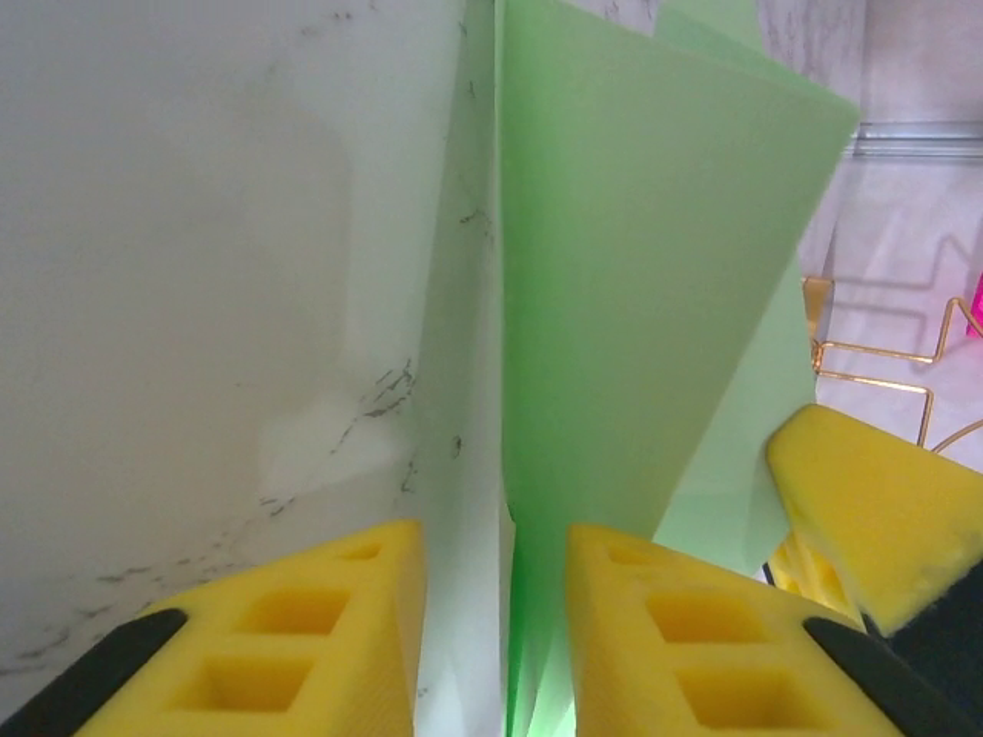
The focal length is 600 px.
> Operator question: how far should I jog the arm left/right and up/down to center on the paper at [667, 160] (m)? Leave out the unit. Use signs: + is right and down.
(0.025, -0.055)
> How far is the paper at [667, 160] beyond where the jaws currently end, along the gripper axis (m)? Leave out the unit.
0.025
